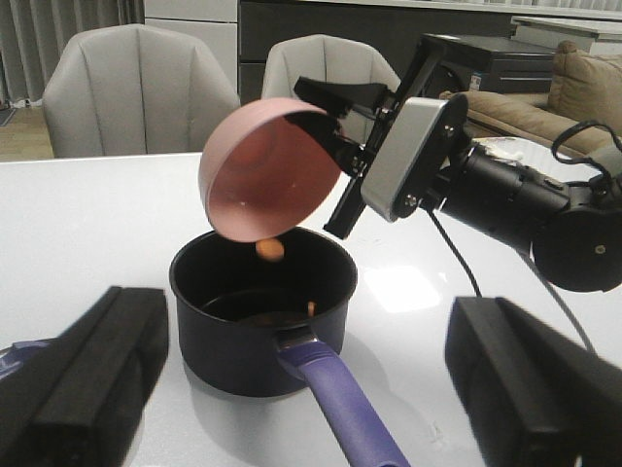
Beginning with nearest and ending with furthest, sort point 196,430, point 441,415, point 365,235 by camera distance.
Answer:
1. point 196,430
2. point 441,415
3. point 365,235

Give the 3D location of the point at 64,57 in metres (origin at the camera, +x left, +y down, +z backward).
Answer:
(0.598, -0.372, -1.163)

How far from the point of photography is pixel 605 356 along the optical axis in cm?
48.7

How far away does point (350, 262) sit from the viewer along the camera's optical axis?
0.445 metres

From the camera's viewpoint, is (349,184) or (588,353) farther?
(349,184)

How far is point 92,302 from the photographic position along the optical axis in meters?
0.508

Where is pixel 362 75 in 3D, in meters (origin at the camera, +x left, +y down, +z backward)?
(-0.148, -0.402, -1.410)

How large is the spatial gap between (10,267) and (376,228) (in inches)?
18.37

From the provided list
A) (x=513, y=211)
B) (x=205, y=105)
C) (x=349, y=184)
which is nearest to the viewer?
(x=513, y=211)

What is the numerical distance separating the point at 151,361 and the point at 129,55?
1298 mm

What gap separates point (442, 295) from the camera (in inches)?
22.05

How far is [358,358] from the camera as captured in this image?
0.460 m

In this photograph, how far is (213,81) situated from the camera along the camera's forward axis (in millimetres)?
1258

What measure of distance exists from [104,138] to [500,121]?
1.283m

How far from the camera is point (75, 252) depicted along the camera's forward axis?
0.589 metres

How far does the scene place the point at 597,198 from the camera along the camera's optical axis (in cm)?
30.2

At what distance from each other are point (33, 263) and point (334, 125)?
16.52 inches

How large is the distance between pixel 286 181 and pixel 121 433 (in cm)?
36.1

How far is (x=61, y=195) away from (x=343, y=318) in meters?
0.515

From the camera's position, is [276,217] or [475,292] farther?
[475,292]

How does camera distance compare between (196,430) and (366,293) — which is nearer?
(196,430)

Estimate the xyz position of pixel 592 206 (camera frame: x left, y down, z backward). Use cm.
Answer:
(-17.4, -0.3, -29.7)

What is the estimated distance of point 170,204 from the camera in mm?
718
